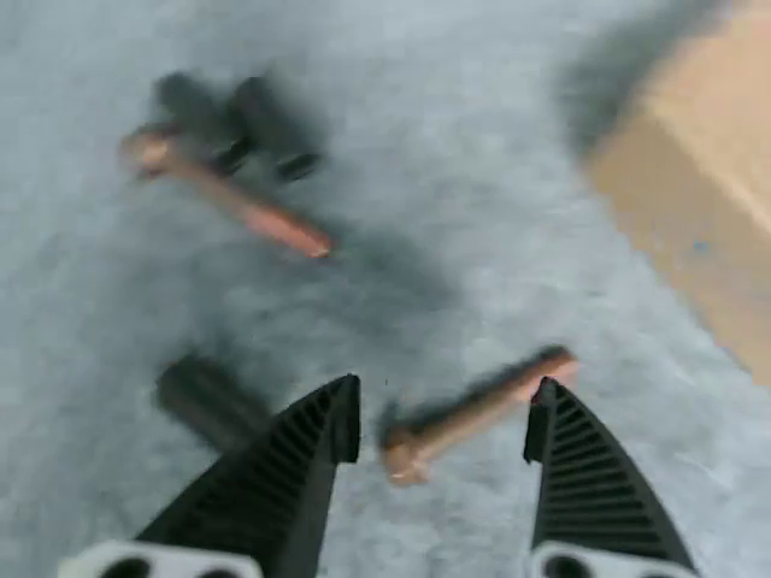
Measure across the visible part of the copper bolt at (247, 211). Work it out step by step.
Real size ≈ 7.9 cm
Edge pixels: (128, 136), (320, 257)
Size in the image = √((320 - 128)² + (257 - 136)²) = 227 px
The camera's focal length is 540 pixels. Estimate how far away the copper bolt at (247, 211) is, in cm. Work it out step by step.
Distance from the camera = focal length × real size / size in the image = 540 × 7.9 / 227 = 18.8 cm
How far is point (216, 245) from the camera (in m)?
0.183
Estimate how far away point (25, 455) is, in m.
0.160
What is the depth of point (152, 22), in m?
0.203
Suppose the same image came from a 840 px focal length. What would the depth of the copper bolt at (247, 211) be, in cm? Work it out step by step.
Distance from the camera = focal length × real size / size in the image = 840 × 7.9 / 227 = 29.2 cm
